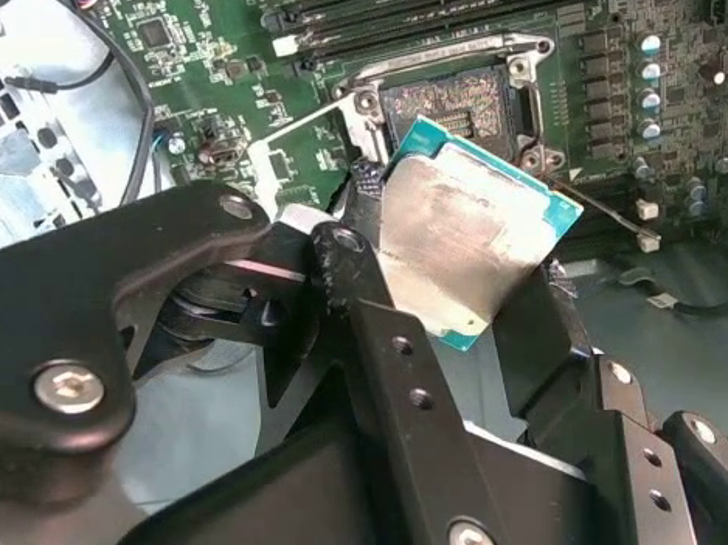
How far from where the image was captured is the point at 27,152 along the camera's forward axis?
0.822ft

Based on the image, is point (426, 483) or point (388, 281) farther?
point (388, 281)

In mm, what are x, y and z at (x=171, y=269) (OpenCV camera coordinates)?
(-26, 0, 87)

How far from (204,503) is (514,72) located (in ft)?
0.828

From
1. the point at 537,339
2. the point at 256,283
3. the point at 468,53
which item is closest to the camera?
the point at 256,283

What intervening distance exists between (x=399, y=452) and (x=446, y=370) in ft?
0.758

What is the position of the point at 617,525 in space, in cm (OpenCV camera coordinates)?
(3.2, 3.2, 7.6)

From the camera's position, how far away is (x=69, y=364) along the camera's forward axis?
6.5cm

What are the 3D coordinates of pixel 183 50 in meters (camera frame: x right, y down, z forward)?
(-0.081, -0.101, 0.287)

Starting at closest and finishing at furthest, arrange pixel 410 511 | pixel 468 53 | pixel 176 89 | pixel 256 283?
pixel 410 511, pixel 256 283, pixel 468 53, pixel 176 89

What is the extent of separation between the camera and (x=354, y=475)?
0.235 ft

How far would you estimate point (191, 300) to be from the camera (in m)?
0.102

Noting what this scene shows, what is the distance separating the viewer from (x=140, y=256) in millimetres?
84

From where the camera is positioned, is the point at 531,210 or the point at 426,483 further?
the point at 531,210

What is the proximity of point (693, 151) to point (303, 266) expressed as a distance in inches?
10.07

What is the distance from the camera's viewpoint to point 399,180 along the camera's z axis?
136 mm

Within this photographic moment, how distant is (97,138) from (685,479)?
317mm

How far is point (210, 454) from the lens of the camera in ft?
0.958

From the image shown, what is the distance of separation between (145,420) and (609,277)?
25.7 cm

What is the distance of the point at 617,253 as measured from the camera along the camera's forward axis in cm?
32.7

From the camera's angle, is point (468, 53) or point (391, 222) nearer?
point (391, 222)

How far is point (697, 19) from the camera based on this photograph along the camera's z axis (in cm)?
25.8

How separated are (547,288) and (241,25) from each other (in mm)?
203
